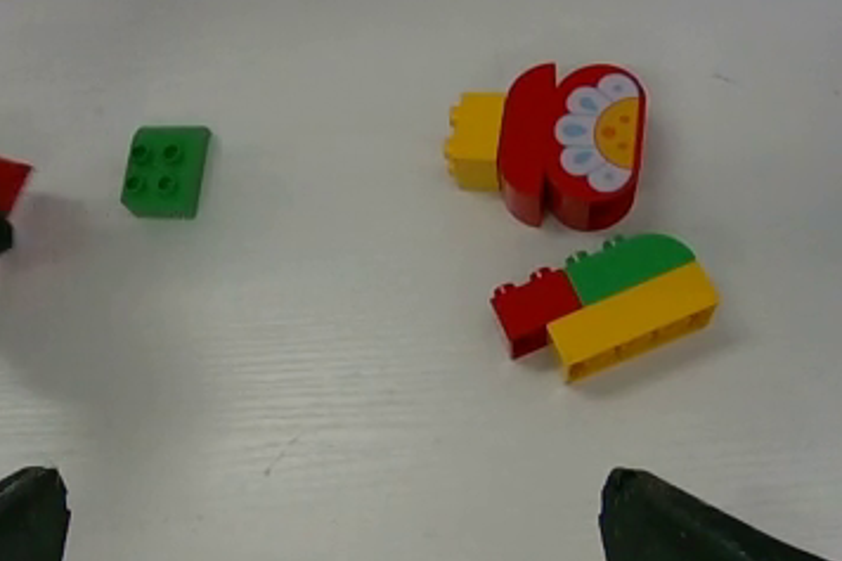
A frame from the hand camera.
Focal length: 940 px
Is the green brick at (164, 171)'s center x pixel coordinate greater than the yellow brick at (663, 308)'s?
no
If a person has spotted the yellow brick at (663, 308), is looking rightward in the picture the right advice for finding the red lego at (533, 304)?
no
Suppose the red lego at (533, 304) gets towed away from the green brick at (164, 171). Which side of the red lego at (533, 304) is at the front, left or right?
right
Trimming the image from the bottom edge upward, which of the yellow brick at (663, 308) or the green brick at (164, 171) stays visible longer?
the green brick
With y measured upward from the image's bottom edge, which of the red lego at (533, 304) or the green brick at (164, 171) comes first when sorting by y descending?
the green brick
